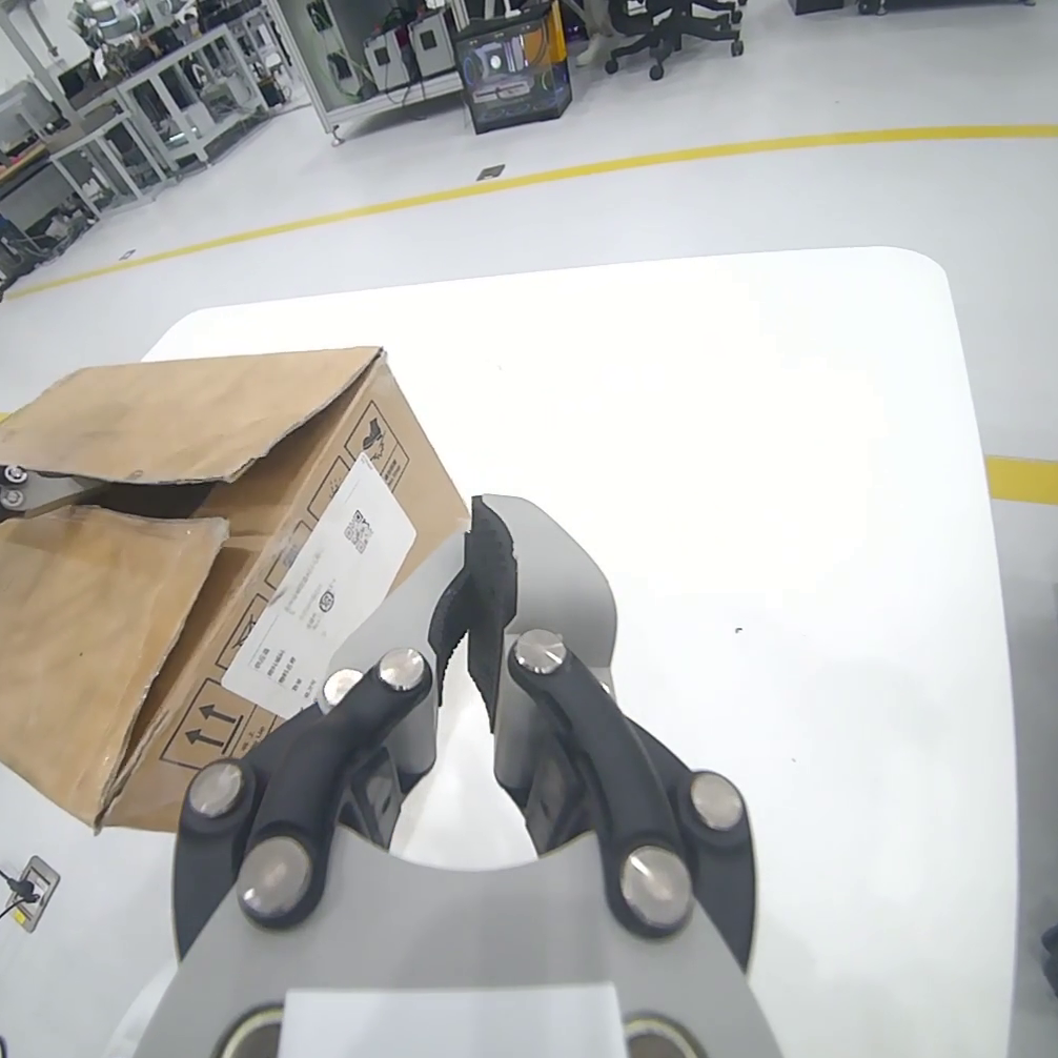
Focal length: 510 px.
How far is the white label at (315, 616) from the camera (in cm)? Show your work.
Real size ≈ 12.9 cm
Endpoints: (261, 706), (392, 492)
Apparent size = √((392 − 261)² + (706 − 492)²) = 251 px
Distance from the camera = focal length × real size / apparent size = 510 × 12.9 / 251 = 26.2 cm
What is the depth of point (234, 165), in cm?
372.5
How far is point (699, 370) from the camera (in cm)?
40.0
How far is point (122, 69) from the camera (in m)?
3.771
